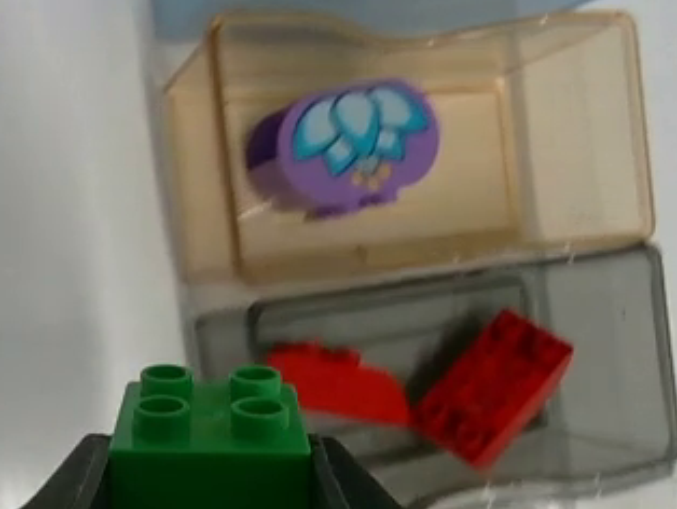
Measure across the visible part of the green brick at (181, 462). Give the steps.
Actual size ≈ 3.0 cm
Edge pixels: (111, 462), (309, 462)
Size in pixels = 309 − 111 = 198 px
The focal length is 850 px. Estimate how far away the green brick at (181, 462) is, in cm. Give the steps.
Depth = focal length × actual size ÷ size in pixels = 850 × 3.0 ÷ 198 = 12.9 cm
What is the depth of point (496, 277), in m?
0.347
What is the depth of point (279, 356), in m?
0.284
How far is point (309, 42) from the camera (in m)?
0.284
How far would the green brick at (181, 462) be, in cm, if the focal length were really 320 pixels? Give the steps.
Depth = focal length × actual size ÷ size in pixels = 320 × 3.0 ÷ 198 = 4.8 cm
